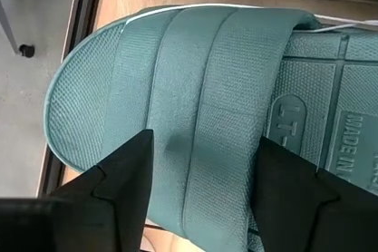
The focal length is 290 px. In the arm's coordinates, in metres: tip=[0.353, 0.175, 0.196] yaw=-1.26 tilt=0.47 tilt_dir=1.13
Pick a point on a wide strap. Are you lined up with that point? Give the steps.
Wide strap: pixel (207, 81)
Spot straight below the gripper: (199, 142)
Error right in the image ~ 0.004 m
Error up in the image ~ 0.023 m
Image right, in the arm's axes = (cos(yaw), sin(yaw)) = (cos(-1.26), sin(-1.26)) = (0.306, -0.952)
Image up, in the arm's axes = (-sin(yaw), cos(yaw)) = (0.952, 0.306)
Move = error right * image right + error up * image up = 0.004 * (0.306, -0.952) + 0.023 * (0.952, 0.306) = (0.023, 0.003) m
Target = tip + move = (0.353, 0.175) + (0.023, 0.003) = (0.376, 0.178) m
Length of the move = sqrt(0.023**2 + 0.003**2) = 0.023 m
Lined up (within 0.02 m)? 0.023 >= 0.02, so no
